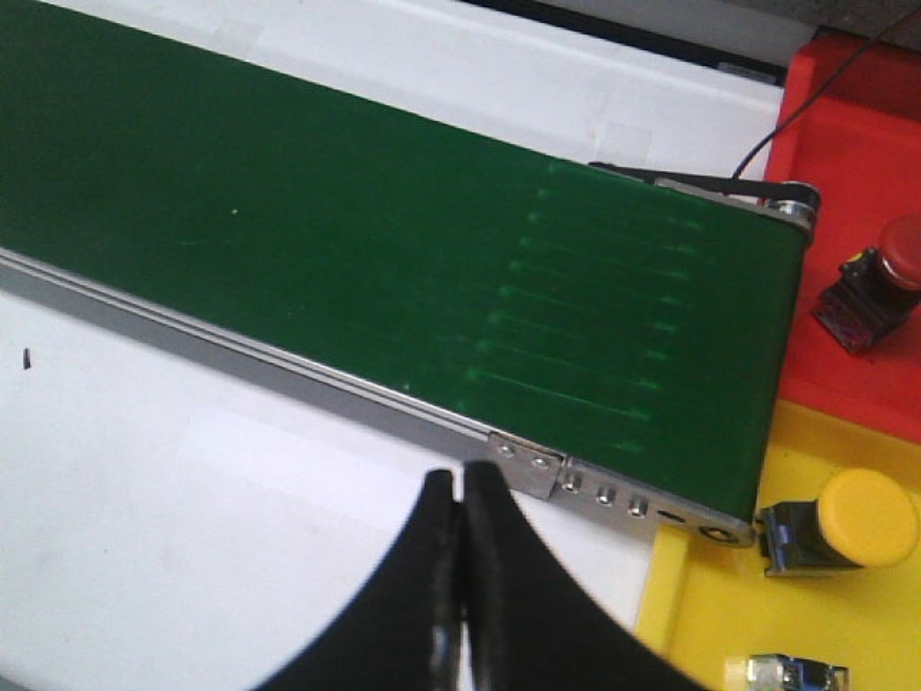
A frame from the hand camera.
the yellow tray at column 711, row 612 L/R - Right
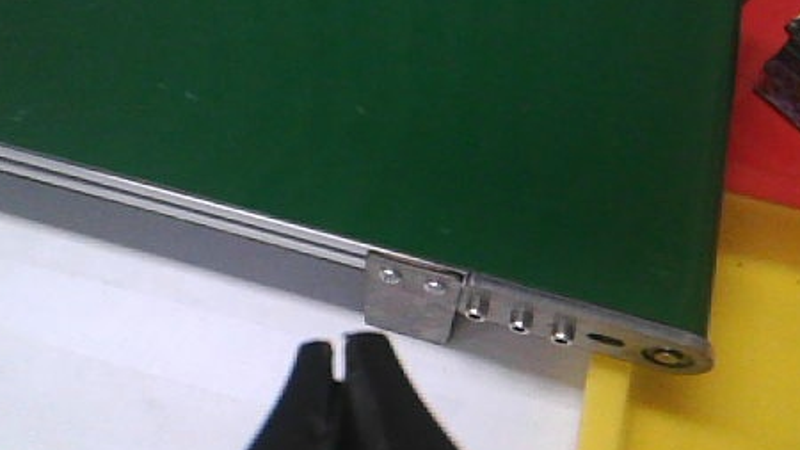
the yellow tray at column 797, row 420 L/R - Right
